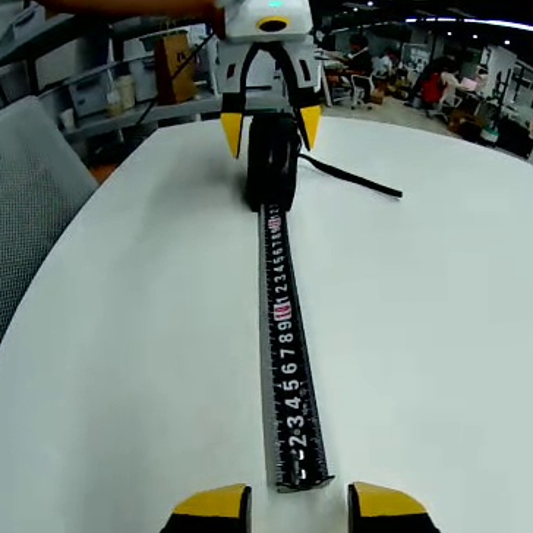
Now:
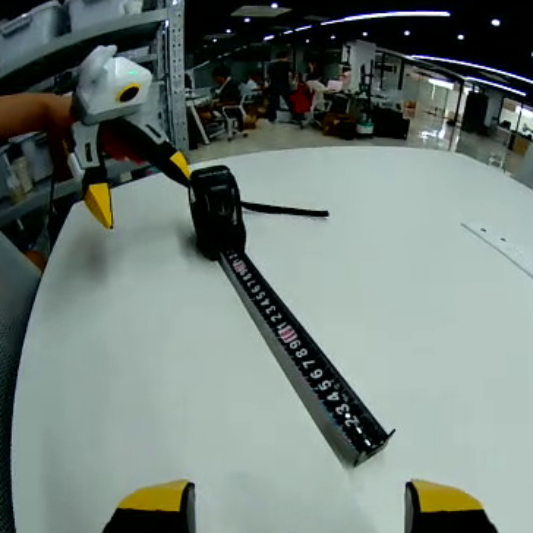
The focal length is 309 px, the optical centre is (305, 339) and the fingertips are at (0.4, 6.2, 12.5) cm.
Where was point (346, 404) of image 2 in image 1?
[302, 418]
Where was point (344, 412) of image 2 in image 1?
[295, 426]
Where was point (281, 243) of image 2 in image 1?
[338, 212]
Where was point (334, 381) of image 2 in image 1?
[303, 385]
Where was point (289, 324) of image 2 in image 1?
[290, 300]
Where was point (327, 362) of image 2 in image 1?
[305, 359]
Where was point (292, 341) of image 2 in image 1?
[282, 321]
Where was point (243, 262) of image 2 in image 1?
[280, 220]
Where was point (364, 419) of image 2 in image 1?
[312, 444]
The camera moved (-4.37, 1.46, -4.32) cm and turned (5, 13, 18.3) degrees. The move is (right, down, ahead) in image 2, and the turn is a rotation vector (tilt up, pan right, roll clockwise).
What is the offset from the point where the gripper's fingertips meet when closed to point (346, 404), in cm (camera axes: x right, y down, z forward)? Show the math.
Match in image 1: (302, 418)
Lens distortion: small
Corrected for the turn = (302, 418) rotated by (-5, -13, -18.3) degrees = (262, 457)
Disparity in x = 262 - 346 = -84 px
Pixels from centre = 262 - 305 = -43 px
Depth = (focal length * move right - pixels from centre * move ahead) / disparity = (309 * (-4.37) - (-43) * (-4.32)) / (-84) = (-1350.33 - 185.76) / (-84) = -1536.09 / (-84) = 18.3 cm
Right of the camera: about 2.5 cm
Down from the camera: about 4.0 cm
From the fingertips = (right, down, depth) - fingertips = (2.5, 4.0, 18.3) - (0.4, 6.2, 12.5) = (2.1, -2.2, 5.8) cm
Between the fingers? no
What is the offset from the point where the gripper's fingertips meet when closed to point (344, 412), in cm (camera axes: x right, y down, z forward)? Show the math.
Match in image 1: (295, 426)
Lens distortion: small
Corrected for the turn = (295, 426) rotated by (-5, -13, -18.3) degrees = (257, 468)
Disparity in x = 257 - 344 = -87 px
Pixels from centre = 257 - 305 = -48 px
Depth = (focal length * move right - pixels from centre * move ahead) / disparity = (309 * (-4.37) - (-48) * (-4.32)) / (-87) = (-1350.33 - 207.36) / (-87) = -1557.69 / (-87) = 17.9 cm
Right of the camera = (x - centre x) * depth / focal length = (344 - 305) * 17.9 / 309 = 2.3 cm
Down from the camera = (y - centre y) * depth / focal length = (412 - 339) * 17.9 / 309 = 4.2 cm
From the fingertips = (right, down, depth) - fingertips = (2.3, 4.2, 17.9) - (0.4, 6.2, 12.5) = (1.9, -2.0, 5.4) cm
Between the fingers? no
